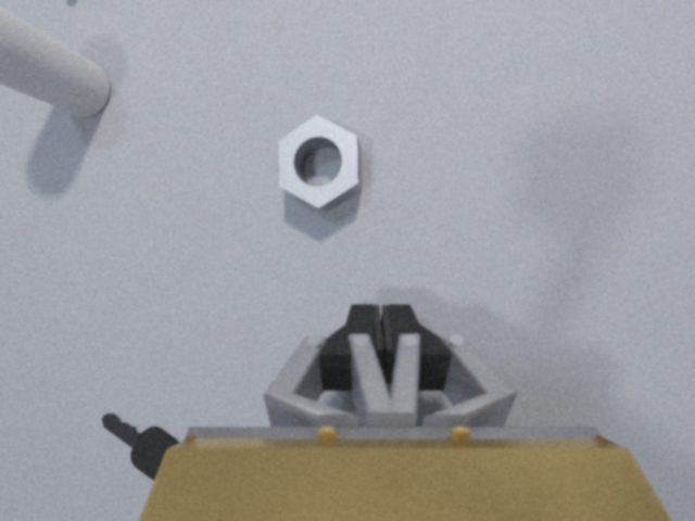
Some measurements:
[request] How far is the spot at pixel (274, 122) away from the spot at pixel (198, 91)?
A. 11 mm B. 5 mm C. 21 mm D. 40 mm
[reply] D
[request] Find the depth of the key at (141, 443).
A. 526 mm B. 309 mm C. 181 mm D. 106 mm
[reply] C
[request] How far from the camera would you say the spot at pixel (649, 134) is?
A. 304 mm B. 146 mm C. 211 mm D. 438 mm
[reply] B
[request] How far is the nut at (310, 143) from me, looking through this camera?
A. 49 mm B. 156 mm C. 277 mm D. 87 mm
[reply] B
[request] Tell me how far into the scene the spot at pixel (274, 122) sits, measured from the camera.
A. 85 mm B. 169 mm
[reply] B
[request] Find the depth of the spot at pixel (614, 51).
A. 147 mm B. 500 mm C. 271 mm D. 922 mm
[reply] A
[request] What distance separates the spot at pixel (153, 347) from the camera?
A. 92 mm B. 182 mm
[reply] B
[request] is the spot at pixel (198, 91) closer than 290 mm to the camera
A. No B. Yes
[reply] B
